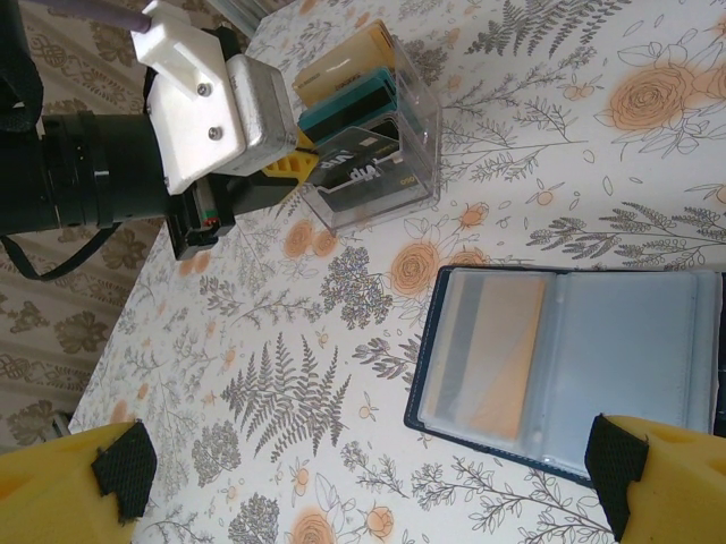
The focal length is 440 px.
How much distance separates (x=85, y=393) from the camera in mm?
620

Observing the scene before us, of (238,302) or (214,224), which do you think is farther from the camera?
(238,302)

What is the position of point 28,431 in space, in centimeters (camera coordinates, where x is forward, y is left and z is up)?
(63.8, 49.2, -23.3)

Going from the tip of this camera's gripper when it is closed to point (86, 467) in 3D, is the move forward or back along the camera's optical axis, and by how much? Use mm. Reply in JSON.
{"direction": "back", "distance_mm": 21}

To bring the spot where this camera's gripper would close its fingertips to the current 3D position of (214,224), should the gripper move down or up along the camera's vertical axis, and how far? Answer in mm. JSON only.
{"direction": "up", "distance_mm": 60}

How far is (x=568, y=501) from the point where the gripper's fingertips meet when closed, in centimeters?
15.8

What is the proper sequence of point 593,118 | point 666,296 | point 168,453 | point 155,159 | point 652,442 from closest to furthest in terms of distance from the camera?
point 652,442 < point 666,296 < point 155,159 < point 593,118 < point 168,453

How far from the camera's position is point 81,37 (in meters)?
0.626

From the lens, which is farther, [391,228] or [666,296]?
[391,228]

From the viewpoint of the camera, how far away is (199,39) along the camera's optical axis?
18.4 centimetres

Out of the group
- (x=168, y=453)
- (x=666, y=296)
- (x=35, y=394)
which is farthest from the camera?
(x=35, y=394)

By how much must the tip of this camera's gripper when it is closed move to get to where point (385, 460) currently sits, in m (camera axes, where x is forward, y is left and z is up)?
(0.177, -0.010, -0.080)

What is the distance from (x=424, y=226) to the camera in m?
0.323

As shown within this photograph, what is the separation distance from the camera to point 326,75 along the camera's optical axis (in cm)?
35.4

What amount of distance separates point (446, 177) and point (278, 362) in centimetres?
20.2

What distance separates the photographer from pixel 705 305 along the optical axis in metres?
0.182

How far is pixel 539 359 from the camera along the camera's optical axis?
22.4 centimetres

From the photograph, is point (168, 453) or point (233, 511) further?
point (168, 453)

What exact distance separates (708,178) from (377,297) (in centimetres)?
20.6

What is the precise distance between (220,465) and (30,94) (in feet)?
0.988

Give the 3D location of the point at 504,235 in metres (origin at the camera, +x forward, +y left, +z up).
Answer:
(0.277, -0.086, 0.023)

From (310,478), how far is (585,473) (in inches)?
7.18

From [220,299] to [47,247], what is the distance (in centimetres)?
34.5

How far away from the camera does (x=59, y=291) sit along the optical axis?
645 mm

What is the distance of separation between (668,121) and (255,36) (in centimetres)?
67.6

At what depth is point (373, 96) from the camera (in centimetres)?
32.3

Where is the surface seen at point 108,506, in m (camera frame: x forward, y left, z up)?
(0.078, 0.046, -0.042)
